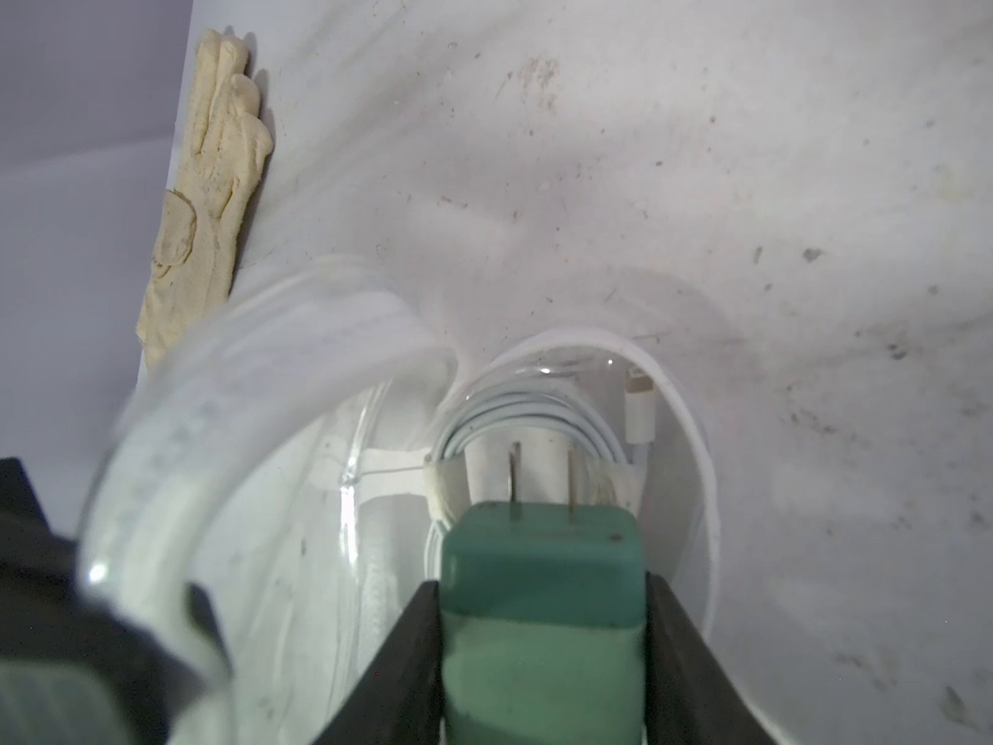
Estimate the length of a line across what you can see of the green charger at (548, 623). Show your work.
True size: about 3.9 cm
Edges: (442, 623), (645, 623)
Apparent size = 645 - 442 = 203 px
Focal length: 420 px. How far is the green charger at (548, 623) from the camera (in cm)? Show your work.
Depth = focal length * true size / apparent size = 420 * 3.9 / 203 = 8.1 cm
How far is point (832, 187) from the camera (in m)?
0.090
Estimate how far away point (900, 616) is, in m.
0.081
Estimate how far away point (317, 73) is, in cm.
22.1
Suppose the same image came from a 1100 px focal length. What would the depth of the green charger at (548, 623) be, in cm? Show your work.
Depth = focal length * true size / apparent size = 1100 * 3.9 / 203 = 21.1 cm
